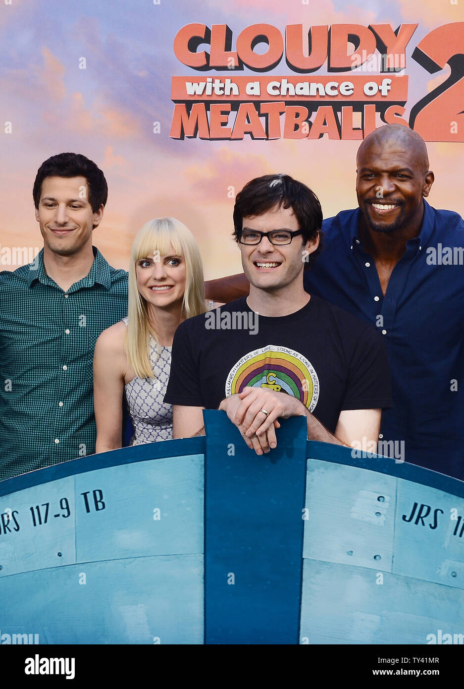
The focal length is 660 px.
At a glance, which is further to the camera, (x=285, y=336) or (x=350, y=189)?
(x=350, y=189)

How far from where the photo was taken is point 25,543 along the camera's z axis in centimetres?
168

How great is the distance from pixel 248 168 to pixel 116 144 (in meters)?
0.56

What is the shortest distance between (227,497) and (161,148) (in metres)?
1.67

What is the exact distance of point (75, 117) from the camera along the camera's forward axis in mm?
2742

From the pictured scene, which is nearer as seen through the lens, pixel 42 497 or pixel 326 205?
pixel 42 497

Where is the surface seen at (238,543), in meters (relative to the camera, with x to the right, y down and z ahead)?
(0.02, 0.49, 1.63)

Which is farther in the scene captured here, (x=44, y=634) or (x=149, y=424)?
(x=149, y=424)

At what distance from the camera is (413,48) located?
2.65 metres

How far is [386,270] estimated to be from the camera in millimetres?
2586

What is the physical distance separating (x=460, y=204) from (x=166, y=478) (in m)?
1.83

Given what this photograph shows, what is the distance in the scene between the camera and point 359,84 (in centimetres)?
267

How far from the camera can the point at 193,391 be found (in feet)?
6.77

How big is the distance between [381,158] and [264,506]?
4.82ft

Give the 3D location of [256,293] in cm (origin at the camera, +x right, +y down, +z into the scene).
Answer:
(8, -16, 212)

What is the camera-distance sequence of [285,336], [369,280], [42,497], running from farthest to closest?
[369,280]
[285,336]
[42,497]

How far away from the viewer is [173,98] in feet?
8.91

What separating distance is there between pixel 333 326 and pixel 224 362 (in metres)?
0.36

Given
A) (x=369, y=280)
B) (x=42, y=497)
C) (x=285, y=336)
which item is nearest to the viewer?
(x=42, y=497)

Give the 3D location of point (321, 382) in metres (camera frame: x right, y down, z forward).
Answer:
(0.27, 0.12, 2.00)

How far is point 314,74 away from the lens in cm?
267

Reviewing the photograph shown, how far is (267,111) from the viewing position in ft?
8.83

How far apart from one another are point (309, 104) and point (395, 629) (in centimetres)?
199
